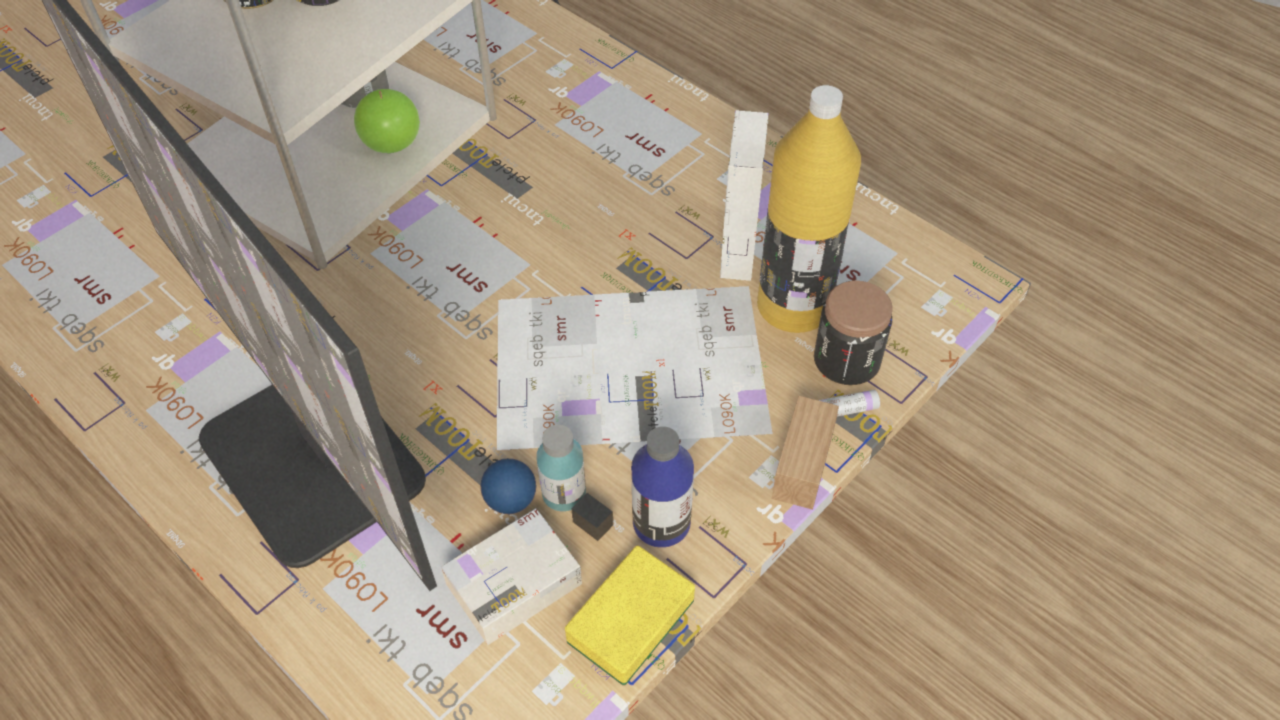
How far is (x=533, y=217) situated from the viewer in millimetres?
1441

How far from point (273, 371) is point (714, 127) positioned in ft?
2.366

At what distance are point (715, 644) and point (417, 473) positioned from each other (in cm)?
99.0

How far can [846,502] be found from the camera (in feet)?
7.258

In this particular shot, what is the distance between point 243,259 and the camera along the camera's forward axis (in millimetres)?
860

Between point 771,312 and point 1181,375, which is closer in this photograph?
point 771,312

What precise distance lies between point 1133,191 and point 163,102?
7.011 feet

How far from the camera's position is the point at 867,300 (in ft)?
4.021

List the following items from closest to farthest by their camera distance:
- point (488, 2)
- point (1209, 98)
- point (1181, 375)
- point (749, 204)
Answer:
point (749, 204)
point (488, 2)
point (1181, 375)
point (1209, 98)

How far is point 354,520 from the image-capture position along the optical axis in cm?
117.3

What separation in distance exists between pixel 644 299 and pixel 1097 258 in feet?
5.254

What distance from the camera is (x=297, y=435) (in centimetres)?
123.6

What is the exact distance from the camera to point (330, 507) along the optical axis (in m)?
1.182

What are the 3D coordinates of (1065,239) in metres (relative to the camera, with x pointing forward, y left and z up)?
(2.619, -0.967, 0.274)

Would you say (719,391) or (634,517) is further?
(719,391)

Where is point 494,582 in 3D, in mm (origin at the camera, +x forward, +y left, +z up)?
(1098, 139, -212)

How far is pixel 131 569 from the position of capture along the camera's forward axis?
84.16 inches
